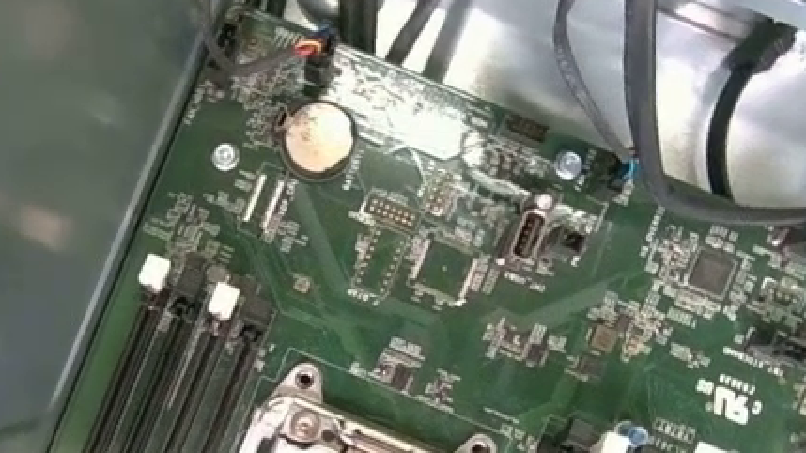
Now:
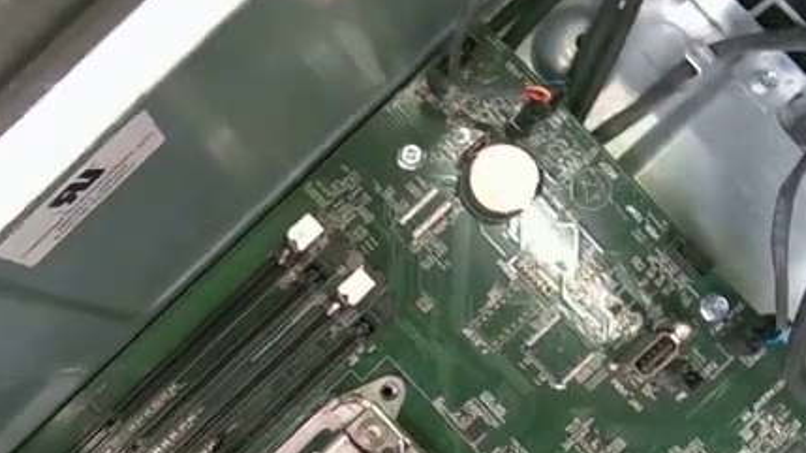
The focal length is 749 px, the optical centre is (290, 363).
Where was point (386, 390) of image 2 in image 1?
[302, 378]
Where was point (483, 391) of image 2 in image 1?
[391, 339]
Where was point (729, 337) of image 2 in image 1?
[593, 186]
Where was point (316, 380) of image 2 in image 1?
[233, 399]
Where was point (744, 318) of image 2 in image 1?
[600, 162]
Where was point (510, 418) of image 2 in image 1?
[427, 352]
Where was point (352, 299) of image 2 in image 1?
[225, 314]
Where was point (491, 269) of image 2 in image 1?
[347, 225]
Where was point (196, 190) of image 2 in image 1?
[9, 291]
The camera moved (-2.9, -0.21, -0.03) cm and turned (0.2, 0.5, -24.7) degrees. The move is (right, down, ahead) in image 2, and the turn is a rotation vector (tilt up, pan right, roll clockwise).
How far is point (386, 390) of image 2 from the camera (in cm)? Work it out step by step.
Match in image 1: (302, 378)
Lens distortion: small
With the camera's turn undone = (302, 378) rotated by (-0.2, -0.5, 24.7) degrees = (288, 383)
Shift in x = 288 - 386 = -98 px
Pixels from centre = 288 - 290 = -2 px
Depth = (focal length * move right - pixels from centre * move ahead) / shift = (749 * (-2.9) - (-2) * (-0.03)) / (-98) = (-2172.1 - 0.06) / (-98) = -2172.16 / (-98) = 22.2 cm
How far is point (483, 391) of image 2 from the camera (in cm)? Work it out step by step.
Match in image 1: (391, 339)
Lens distortion: small
With the camera's turn undone = (391, 339) rotated by (-0.2, -0.5, 24.7) degrees = (385, 385)
Shift in x = 385 - 483 = -98 px
Pixels from centre = 385 - 290 = 95 px
Depth = (focal length * move right - pixels from centre * move ahead) / shift = (749 * (-2.9) - 95 * (-0.03)) / (-98) = (-2172.1 - (-2.85)) / (-98) = -2169.25 / (-98) = 22.1 cm
